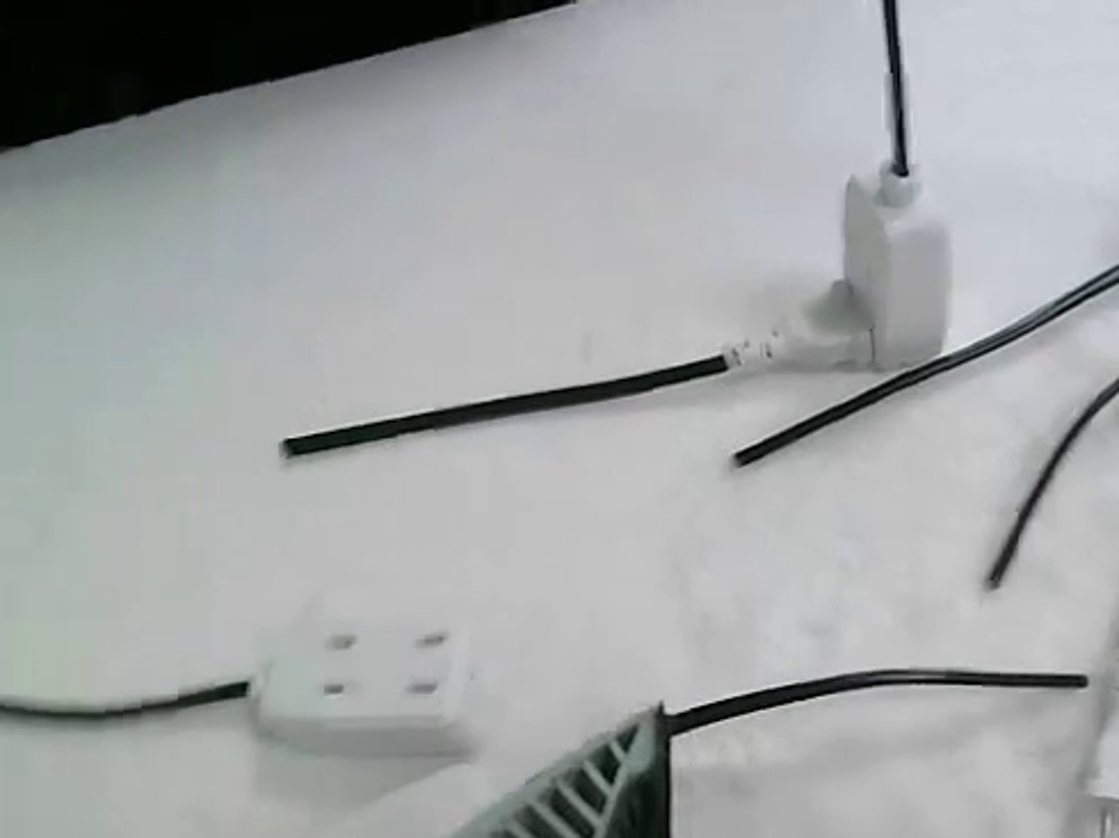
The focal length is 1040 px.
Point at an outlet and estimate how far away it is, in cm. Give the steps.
Pixel: (348, 686)
Edges: (256, 688), (464, 688)
Apparent size = 464 - 256 = 208 px
Physical size ≈ 4.9 cm
Distance = focal length × physical size / apparent size = 1040 × 4.9 / 208 = 24.5 cm
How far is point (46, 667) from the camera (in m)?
0.26
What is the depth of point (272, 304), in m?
0.31
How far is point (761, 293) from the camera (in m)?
0.30
